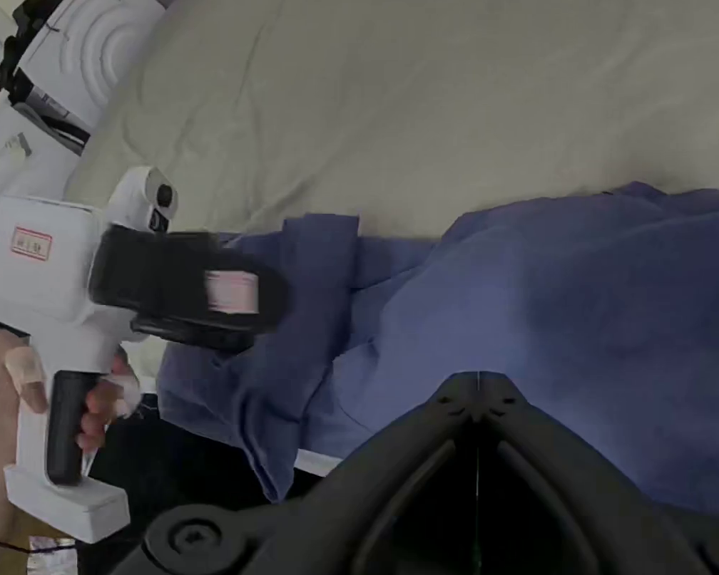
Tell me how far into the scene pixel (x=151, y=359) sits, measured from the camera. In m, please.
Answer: 0.440
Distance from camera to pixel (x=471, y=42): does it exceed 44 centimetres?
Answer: No
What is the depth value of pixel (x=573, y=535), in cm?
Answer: 5.2
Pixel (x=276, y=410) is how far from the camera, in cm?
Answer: 26.8
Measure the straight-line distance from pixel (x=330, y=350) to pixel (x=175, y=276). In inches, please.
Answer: 4.5
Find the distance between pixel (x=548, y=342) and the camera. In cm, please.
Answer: 15.8
